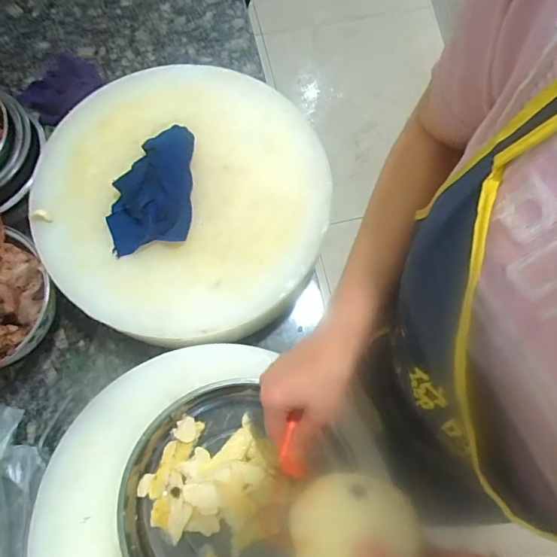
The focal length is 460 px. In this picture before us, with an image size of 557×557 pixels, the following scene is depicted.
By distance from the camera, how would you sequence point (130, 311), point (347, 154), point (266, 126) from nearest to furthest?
point (130, 311)
point (266, 126)
point (347, 154)

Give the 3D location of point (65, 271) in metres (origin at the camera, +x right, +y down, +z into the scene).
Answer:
(-0.251, -0.008, 0.541)

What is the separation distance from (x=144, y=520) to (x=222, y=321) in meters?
0.218

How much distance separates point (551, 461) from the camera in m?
0.226

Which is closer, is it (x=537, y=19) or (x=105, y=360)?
(x=537, y=19)

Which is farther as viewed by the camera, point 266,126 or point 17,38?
point 17,38

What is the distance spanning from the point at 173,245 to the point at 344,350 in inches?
10.04

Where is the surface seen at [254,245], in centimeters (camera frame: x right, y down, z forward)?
(-2.9, -4.0, 56.5)

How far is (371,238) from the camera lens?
41.2 centimetres

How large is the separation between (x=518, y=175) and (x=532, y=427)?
0.413 feet

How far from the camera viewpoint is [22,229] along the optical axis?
62.6 centimetres

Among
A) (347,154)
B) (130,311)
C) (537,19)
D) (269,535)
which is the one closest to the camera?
(537,19)

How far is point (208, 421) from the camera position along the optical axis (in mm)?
492

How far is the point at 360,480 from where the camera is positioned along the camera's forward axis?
0.360 meters

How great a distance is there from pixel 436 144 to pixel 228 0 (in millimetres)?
597

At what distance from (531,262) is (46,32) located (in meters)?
0.856

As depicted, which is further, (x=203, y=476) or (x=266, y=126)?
(x=266, y=126)

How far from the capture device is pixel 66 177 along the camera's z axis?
22.90 inches

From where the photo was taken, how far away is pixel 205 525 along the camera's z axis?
46.2 cm

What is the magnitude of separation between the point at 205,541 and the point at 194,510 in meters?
0.034

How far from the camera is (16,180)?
59.6 cm

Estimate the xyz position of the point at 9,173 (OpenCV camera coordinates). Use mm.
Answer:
(-350, -137, 597)

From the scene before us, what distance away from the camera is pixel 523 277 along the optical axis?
21.5 cm
